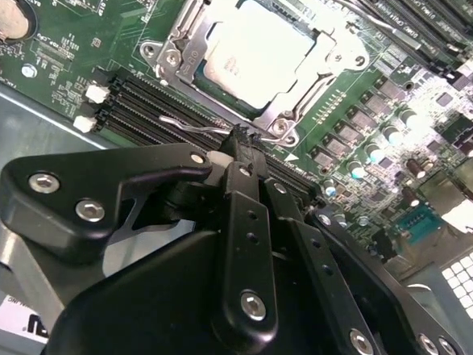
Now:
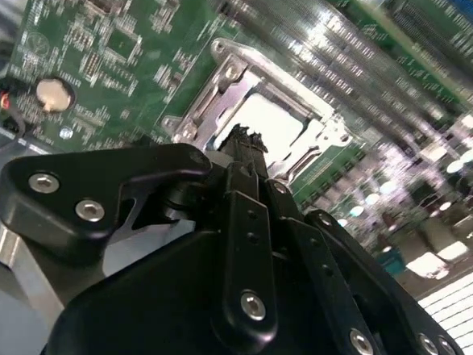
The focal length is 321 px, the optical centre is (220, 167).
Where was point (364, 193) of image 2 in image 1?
[386, 132]
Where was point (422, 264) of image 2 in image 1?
[460, 215]
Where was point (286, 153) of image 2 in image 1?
[291, 82]
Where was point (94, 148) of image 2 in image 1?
[64, 89]
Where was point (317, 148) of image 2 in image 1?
[329, 74]
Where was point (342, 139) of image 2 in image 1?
[357, 63]
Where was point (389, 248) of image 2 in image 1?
[417, 202]
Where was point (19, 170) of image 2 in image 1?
on the gripper
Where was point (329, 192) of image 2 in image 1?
[343, 132]
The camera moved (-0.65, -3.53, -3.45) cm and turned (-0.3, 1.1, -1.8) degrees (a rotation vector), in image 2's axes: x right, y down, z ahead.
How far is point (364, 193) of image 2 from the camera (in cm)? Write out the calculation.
Same point in image 1: (386, 132)
Lens distortion: small
Without the rotation = (386, 132) rotated by (0.3, -1.1, 1.8) degrees = (379, 136)
Disparity in y = 136 - 193 = -57 px
Pixels from centre = 136 - 167 = -31 px
Depth = (focal length × move down - pixels from centre × move ahead) / disparity = (321 × (-3.53) - (-31) × (-3.45)) / (-57) = (-1133.13 - 106.95) / (-57) = -1240.08 / (-57) = 21.8 cm
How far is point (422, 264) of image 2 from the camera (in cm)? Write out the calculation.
Same point in image 1: (460, 215)
Lens distortion: small
Without the rotation = (460, 215) rotated by (0.3, -1.1, 1.8) degrees = (449, 220)
Disparity in y = 220 - 264 = -44 px
Pixels from centre = 220 - 167 = 53 px
Depth = (focal length × move down - pixels from centre × move ahead) / disparity = (321 × (-3.53) - 53 × (-3.45)) / (-44) = (-1133.13 - (-182.85)) / (-44) = -950.28 / (-44) = 21.6 cm
